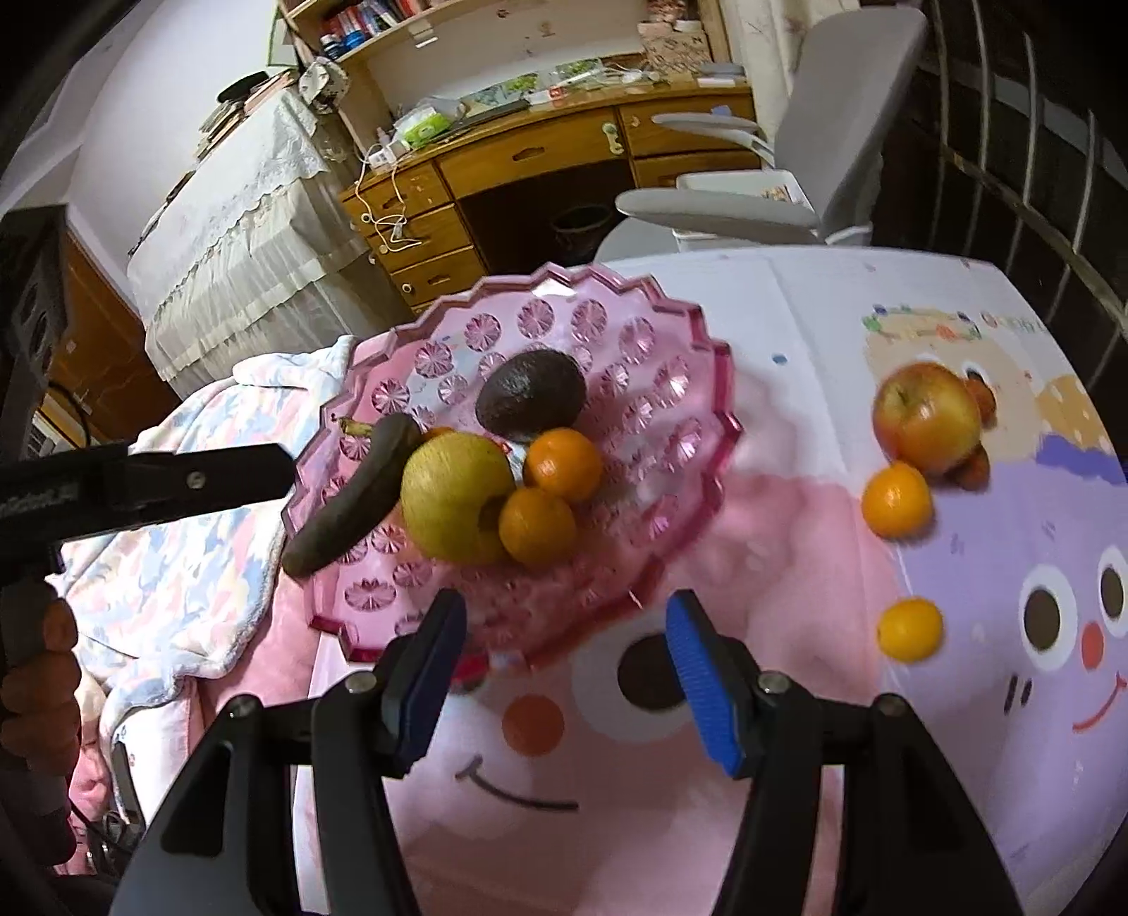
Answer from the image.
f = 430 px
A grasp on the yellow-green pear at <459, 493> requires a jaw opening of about 5.3 cm.
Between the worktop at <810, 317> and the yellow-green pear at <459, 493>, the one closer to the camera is the yellow-green pear.
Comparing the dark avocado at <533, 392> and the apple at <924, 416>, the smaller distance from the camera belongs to the apple.
